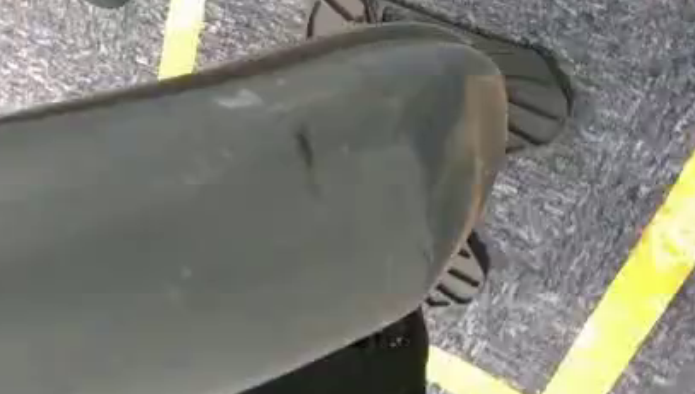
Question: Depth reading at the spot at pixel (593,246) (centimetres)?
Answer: 65.3

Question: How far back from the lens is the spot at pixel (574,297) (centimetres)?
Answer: 67.9

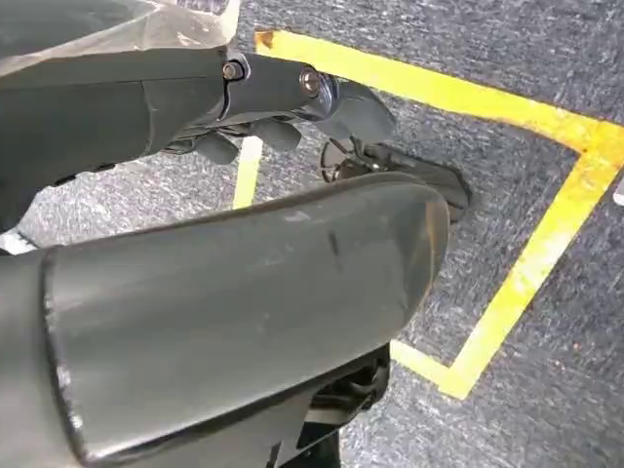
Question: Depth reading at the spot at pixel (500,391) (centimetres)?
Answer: 67.9

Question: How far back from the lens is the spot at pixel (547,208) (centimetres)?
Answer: 56.1

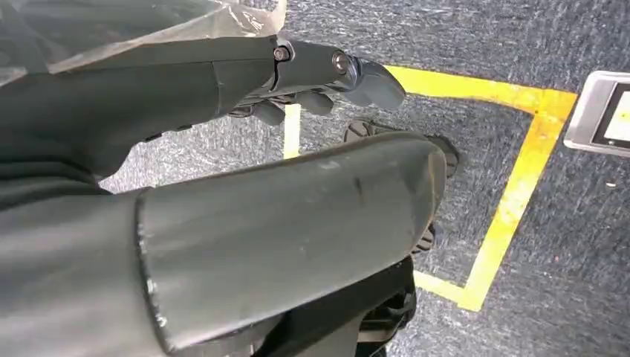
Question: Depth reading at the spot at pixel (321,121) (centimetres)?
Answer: 71.5

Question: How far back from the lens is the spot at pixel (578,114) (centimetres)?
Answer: 48.8

